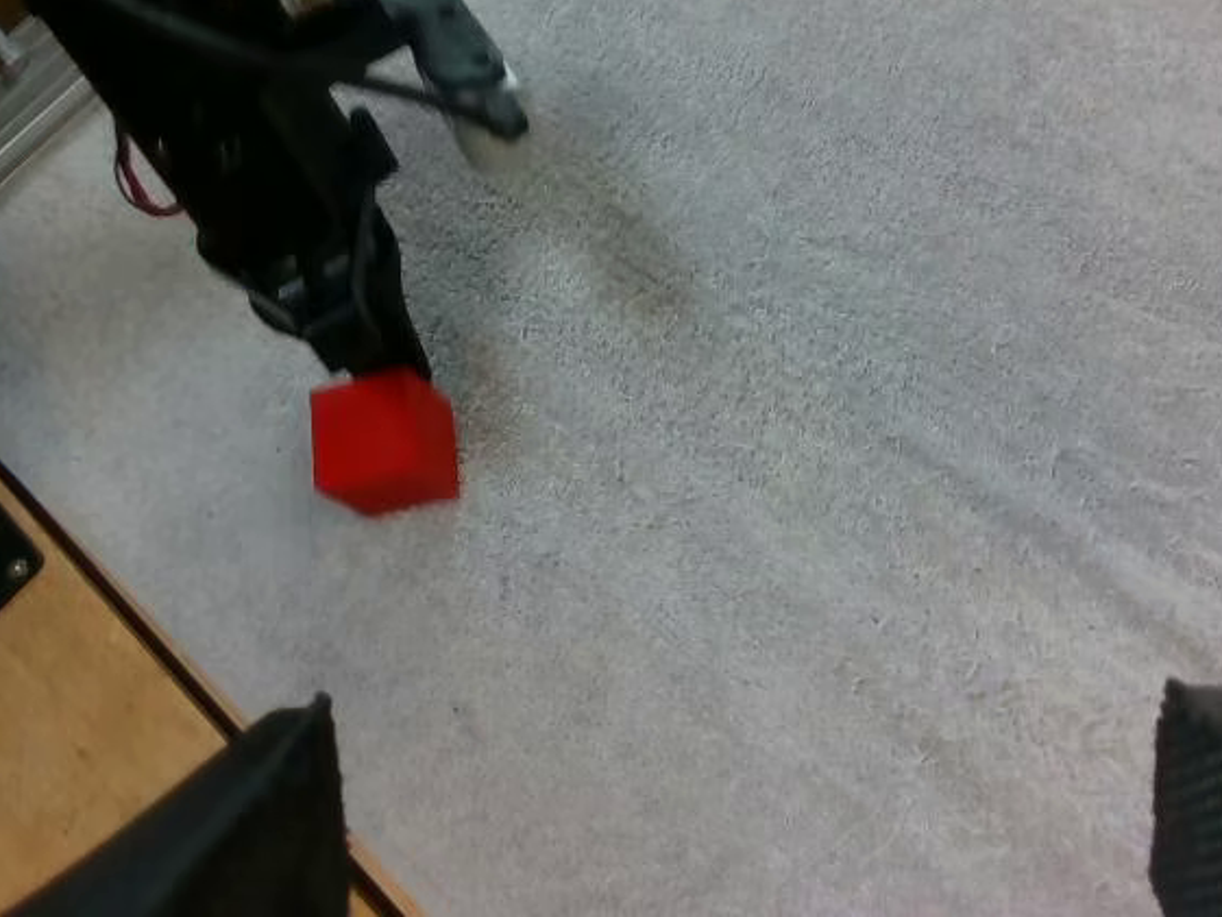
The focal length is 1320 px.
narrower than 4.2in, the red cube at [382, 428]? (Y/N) Y.
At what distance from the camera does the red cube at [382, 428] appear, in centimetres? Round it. Approx. 47cm.
